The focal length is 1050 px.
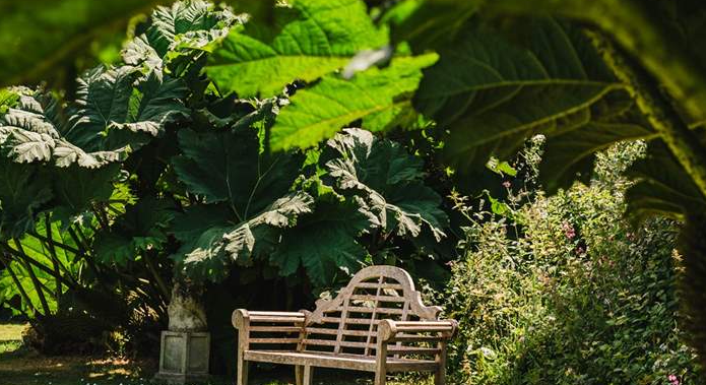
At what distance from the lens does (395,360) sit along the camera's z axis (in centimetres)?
668

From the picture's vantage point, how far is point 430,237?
355 inches

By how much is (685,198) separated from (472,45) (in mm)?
171

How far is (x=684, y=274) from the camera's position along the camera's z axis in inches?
23.2

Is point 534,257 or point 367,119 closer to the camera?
point 367,119

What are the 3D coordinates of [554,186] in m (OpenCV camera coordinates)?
(0.16, 0.00, 0.83)

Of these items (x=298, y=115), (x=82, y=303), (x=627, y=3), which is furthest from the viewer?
(x=82, y=303)

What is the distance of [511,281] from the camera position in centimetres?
793

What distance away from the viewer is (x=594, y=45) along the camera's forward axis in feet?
1.90

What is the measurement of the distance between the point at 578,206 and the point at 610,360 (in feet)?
4.45

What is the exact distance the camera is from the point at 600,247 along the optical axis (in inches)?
283

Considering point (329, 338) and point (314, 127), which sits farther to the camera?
point (329, 338)

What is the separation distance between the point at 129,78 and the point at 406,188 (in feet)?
8.22

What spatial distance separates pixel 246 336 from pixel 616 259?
2.55 meters

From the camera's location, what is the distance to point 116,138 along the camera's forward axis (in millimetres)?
8477

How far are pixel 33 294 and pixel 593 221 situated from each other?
568 cm

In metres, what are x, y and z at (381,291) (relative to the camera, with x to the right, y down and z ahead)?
(0.22, 0.76, 8.14)

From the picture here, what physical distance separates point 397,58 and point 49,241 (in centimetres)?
920

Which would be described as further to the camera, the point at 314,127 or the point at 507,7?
the point at 314,127

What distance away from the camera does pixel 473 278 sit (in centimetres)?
812

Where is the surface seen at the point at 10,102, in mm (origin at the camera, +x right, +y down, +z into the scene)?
(-2979, -789, 8964)

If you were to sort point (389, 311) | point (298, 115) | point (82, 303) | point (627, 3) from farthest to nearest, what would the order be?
point (82, 303) → point (389, 311) → point (298, 115) → point (627, 3)

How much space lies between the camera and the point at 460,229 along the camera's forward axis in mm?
9453
